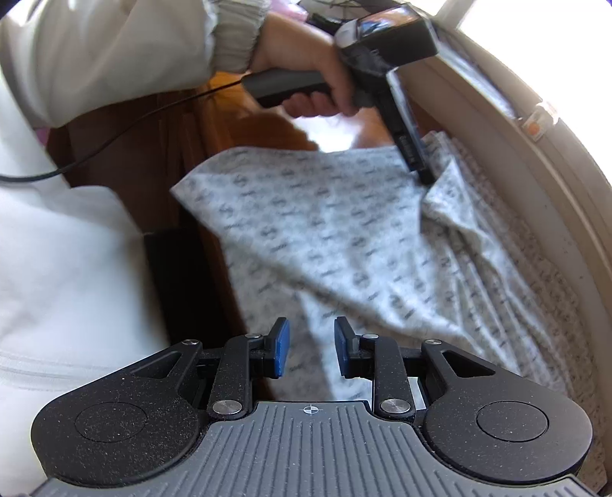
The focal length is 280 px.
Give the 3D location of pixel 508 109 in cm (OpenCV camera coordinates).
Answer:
(34.2, -25.2, 36.4)

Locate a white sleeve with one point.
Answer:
(115, 46)

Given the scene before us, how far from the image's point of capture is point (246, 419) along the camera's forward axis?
0.162ft

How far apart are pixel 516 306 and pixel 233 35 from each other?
0.40 m

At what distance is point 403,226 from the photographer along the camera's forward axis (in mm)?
254

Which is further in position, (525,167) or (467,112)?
(467,112)

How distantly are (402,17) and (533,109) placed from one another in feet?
1.33

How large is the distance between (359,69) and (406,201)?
135mm

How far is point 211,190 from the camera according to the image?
0.20 meters

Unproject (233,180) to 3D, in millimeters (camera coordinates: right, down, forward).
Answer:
(-63, -59, 216)

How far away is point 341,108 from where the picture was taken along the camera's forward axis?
245 mm

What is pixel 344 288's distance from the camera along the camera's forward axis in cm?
19.6

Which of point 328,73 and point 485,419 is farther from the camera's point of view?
point 328,73

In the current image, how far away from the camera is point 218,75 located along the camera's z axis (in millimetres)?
303

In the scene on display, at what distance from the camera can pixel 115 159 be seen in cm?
89.4

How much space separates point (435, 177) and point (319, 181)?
5.83 inches

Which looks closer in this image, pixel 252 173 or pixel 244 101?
pixel 252 173

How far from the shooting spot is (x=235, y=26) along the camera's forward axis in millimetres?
189
